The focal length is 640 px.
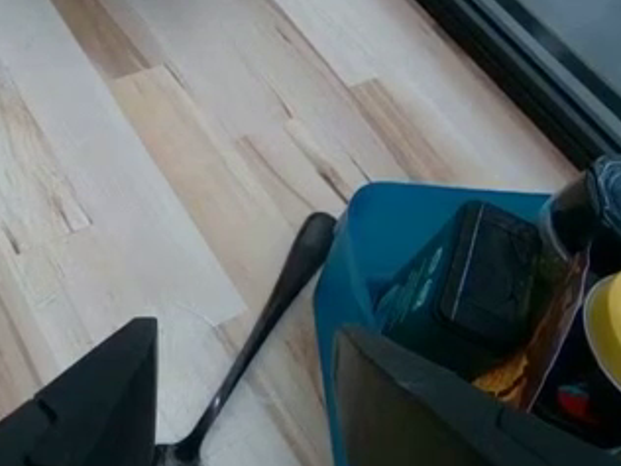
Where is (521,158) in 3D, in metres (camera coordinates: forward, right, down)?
(0.404, 0.121, -0.044)

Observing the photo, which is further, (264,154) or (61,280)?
(264,154)

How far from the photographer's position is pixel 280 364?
287 mm

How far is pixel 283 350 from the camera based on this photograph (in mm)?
291

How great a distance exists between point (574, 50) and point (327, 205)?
1.956 metres

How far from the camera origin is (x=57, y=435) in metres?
0.061

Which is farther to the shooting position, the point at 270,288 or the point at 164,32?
the point at 164,32

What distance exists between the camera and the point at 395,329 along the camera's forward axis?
0.852 feet

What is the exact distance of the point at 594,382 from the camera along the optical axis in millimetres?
220

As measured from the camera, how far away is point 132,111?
33.2 centimetres

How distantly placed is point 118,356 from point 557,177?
36.4 centimetres

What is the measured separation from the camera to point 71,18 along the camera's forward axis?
35.1 cm

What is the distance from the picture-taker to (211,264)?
30.1 cm

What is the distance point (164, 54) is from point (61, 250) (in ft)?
0.460

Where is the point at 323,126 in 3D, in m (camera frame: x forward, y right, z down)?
(0.368, 0.006, -0.060)

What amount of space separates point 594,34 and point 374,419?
7.553 feet

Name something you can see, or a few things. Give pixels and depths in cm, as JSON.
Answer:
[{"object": "dark spoon", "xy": [260, 325], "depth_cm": 29.0}]

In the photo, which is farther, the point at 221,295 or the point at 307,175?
the point at 307,175
